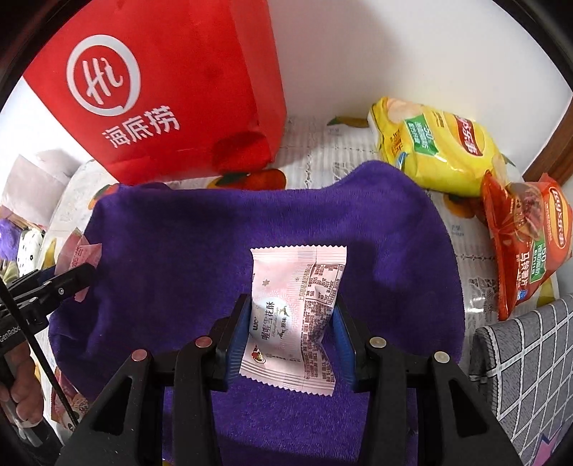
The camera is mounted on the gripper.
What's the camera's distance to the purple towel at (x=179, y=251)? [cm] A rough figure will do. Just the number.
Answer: 18
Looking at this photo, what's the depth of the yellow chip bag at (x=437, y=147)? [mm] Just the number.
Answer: 150
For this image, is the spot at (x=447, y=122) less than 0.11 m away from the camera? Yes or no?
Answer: no
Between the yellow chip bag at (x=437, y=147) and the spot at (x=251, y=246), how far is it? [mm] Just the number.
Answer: 183
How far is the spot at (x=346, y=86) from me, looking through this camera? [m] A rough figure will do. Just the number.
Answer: 0.21
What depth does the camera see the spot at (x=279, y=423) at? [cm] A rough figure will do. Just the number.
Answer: 12
